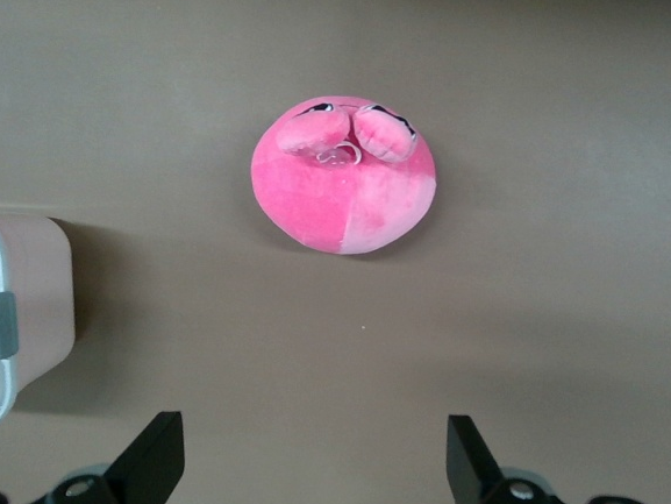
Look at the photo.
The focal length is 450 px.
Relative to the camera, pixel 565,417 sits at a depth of 0.544 metres.
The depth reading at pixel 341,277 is 0.549 metres.
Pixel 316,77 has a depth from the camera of 0.524 metres.
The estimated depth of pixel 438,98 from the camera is 0.515 metres.
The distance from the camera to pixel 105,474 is 0.115 metres.
